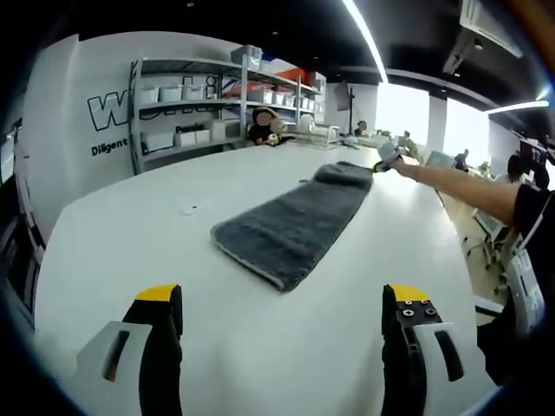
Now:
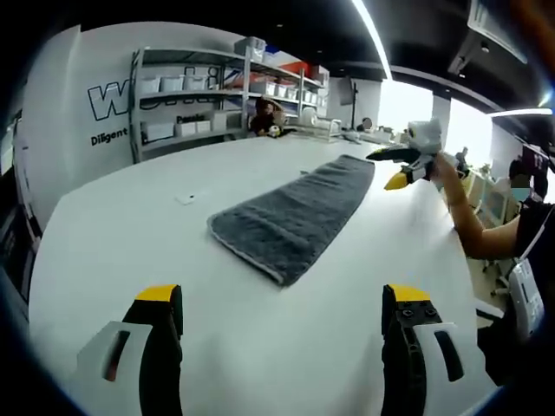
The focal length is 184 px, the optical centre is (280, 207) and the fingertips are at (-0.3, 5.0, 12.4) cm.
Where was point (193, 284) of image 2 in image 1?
[197, 291]
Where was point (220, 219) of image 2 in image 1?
[222, 229]
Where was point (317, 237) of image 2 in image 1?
[316, 243]
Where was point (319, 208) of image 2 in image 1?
[317, 215]
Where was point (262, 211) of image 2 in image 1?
[263, 220]
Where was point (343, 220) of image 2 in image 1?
[341, 227]
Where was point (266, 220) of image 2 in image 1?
[267, 229]
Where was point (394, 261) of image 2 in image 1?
[393, 262]
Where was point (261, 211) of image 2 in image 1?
[262, 220]
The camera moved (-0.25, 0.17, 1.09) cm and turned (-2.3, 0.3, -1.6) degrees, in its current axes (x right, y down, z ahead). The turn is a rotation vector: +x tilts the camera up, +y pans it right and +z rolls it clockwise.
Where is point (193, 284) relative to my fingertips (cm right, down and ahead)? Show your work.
In image 1: (197, 291)
Lens distortion: too large to triangulate
Estimated depth ≈ 18.7 cm
Right of the camera ≈ -10.3 cm
Down from the camera ≈ 9.2 cm
From the fingertips = (right, down, depth) - fingertips = (-10.3, 9.2, 18.7) - (-0.3, 5.0, 12.4) = (-10.0, 4.2, 6.3) cm
Between the fingers? no
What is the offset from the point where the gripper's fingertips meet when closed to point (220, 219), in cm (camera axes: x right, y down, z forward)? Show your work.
In image 1: (222, 229)
Lens distortion: small
Corrected for the turn = (222, 229) rotated by (2.3, -0.3, 1.6) degrees = (221, 220)
Parallax in x = 221 - 220 = 1 px, too small to triangulate
Estimated depth ≈ 29.2 cm
Right of the camera ≈ -10.1 cm
Down from the camera ≈ 2.1 cm
From the fingertips = (right, down, depth) - fingertips = (-10.1, 2.1, 29.2) - (-0.3, 5.0, 12.4) = (-9.8, -2.9, 16.8) cm
Between the fingers? no
